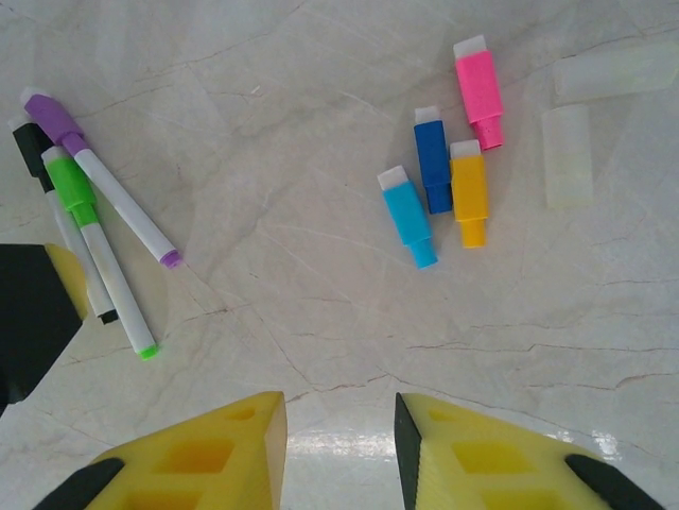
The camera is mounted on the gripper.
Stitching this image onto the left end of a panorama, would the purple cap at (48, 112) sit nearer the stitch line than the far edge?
No
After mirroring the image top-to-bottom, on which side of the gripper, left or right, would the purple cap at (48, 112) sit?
Left
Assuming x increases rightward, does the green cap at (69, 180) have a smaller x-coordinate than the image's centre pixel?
Yes
